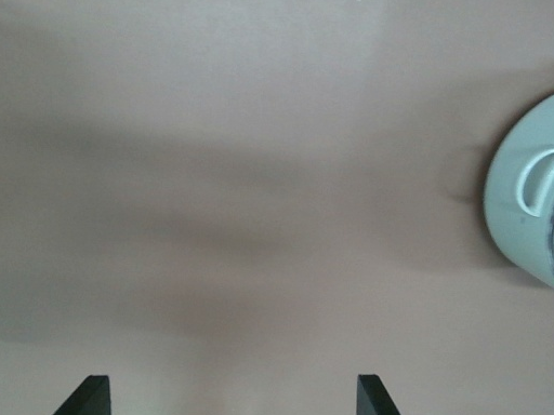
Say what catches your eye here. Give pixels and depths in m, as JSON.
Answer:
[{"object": "pot", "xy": [544, 192], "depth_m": 0.422}]

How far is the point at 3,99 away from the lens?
1.478 feet

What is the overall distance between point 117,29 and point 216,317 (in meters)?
0.37

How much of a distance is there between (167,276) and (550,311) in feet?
1.81

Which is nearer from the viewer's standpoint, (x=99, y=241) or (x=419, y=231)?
(x=99, y=241)

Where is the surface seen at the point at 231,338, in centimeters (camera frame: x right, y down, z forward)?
(-6.4, 18.4, 57.5)

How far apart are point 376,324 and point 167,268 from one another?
0.30m

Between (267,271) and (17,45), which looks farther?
(267,271)

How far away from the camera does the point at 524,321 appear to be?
619 mm

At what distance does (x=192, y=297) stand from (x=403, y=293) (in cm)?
28.9

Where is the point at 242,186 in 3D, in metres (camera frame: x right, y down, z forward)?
(-0.042, -0.025, 0.510)

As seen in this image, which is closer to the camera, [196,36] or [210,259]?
[196,36]

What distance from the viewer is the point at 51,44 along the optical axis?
440 mm

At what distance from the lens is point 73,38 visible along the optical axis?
0.44m

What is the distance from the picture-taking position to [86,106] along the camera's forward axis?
1.516 feet

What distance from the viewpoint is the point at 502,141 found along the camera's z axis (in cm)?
52.7

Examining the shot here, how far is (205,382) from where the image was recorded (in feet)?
1.95

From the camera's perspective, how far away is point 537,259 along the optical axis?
0.46 m
